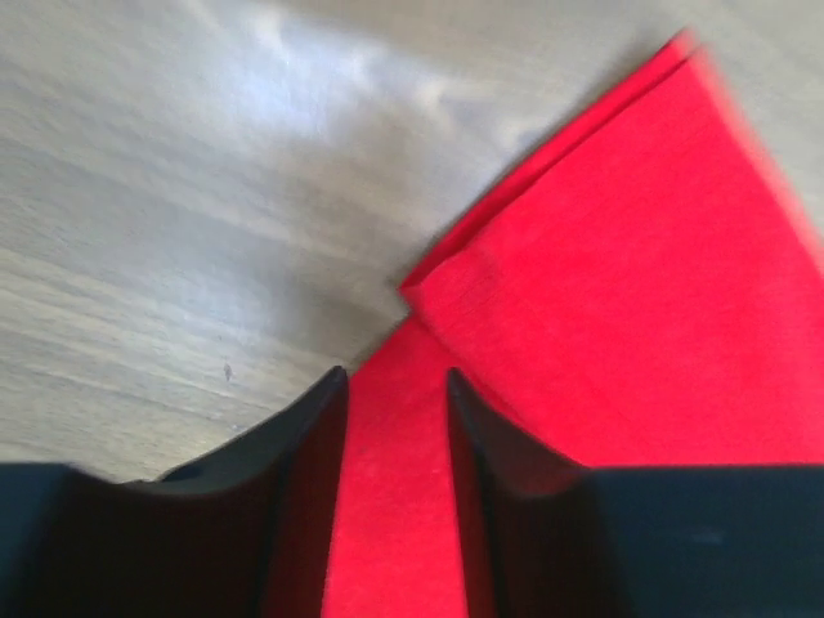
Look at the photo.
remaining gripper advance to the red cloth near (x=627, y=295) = 3.9 centimetres
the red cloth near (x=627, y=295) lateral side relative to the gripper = right
